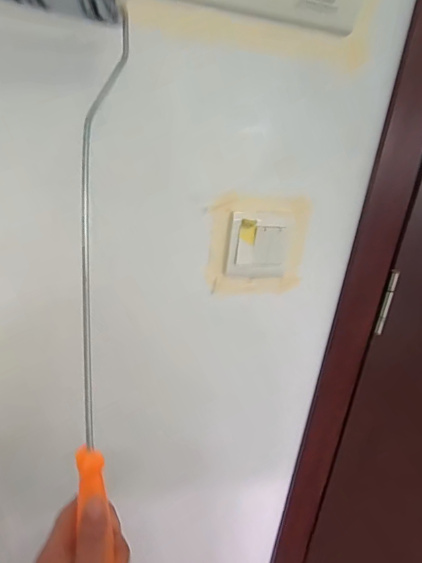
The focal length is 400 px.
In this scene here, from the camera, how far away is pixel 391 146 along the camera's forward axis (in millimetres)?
531

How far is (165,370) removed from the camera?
2.137 ft

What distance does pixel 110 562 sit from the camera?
1.033 ft

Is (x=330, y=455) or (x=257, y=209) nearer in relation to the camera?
(x=257, y=209)

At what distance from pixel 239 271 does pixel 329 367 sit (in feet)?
0.981

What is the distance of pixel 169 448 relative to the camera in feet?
2.348

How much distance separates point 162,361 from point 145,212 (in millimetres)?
245

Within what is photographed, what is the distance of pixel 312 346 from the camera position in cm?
64.3

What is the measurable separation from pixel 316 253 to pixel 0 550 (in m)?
0.522

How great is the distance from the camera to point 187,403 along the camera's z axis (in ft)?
2.212

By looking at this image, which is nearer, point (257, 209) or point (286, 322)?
point (257, 209)

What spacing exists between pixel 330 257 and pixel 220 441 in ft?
1.259

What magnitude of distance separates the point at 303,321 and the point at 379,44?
0.374m

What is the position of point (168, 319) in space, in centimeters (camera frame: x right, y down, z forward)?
(-6.6, 5.9, 62.0)

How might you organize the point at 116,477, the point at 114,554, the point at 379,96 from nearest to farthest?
the point at 114,554
the point at 379,96
the point at 116,477

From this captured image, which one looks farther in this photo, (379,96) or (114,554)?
(379,96)

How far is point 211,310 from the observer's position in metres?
0.620

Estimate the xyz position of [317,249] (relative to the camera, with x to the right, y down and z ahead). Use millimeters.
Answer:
(149, -45, 559)

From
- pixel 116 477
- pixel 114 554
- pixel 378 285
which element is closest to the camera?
pixel 114 554

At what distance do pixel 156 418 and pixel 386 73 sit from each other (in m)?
0.602

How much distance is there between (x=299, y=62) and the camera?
1.581 ft

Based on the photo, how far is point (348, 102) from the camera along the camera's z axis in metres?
0.497

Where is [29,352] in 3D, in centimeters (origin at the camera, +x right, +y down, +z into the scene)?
(-23.1, 9.0, 51.0)
